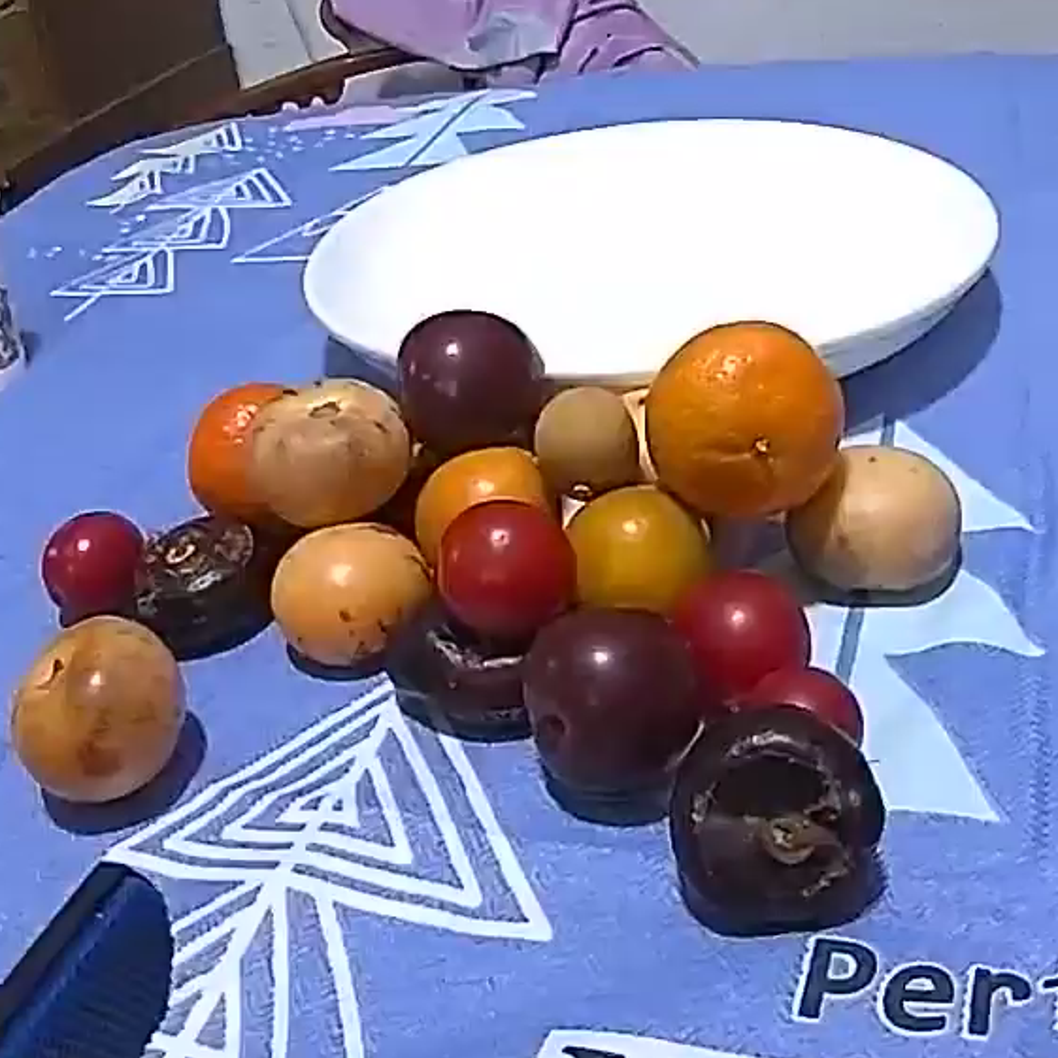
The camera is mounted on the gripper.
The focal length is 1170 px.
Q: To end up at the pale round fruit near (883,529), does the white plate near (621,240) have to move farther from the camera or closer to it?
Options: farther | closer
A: closer
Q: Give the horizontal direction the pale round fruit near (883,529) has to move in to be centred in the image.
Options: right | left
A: left
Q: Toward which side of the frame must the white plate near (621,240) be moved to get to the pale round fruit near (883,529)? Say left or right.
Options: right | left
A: right
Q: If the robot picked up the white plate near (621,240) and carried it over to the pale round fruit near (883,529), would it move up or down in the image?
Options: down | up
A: down
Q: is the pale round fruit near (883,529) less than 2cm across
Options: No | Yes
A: No
